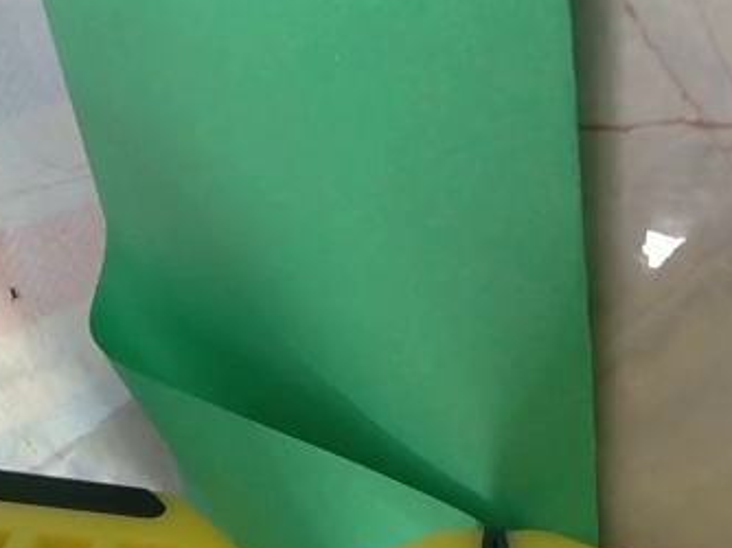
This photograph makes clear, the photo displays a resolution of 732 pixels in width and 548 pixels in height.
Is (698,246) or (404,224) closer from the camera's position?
(698,246)

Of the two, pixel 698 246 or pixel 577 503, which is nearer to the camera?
pixel 698 246

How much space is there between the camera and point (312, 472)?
0.372ft

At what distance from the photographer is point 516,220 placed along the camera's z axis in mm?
74

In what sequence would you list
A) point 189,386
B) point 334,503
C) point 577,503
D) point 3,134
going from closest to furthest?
point 577,503, point 334,503, point 189,386, point 3,134

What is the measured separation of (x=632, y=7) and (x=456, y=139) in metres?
0.02

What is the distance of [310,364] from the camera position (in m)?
0.11

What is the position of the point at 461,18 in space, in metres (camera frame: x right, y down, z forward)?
(0.008, -0.021, 0.069)

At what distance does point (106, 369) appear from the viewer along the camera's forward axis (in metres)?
0.17

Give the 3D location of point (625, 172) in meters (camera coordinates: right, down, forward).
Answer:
(0.020, -0.008, 0.065)

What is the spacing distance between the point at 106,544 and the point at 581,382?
79 mm

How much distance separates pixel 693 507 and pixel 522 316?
0.02 m

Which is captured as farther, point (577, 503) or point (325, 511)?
point (325, 511)

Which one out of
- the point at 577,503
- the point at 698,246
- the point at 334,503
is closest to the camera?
the point at 698,246

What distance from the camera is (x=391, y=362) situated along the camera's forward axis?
97 mm

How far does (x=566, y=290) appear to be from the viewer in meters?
0.07

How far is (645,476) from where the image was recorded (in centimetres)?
7.7

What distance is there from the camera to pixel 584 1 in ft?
0.20

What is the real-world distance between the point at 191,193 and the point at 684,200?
0.07m

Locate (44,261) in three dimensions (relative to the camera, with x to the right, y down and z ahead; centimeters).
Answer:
(-6.1, -0.3, 17.5)

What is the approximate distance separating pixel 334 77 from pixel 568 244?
0.03m

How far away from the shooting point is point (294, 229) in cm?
10.0

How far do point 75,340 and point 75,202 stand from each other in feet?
0.13
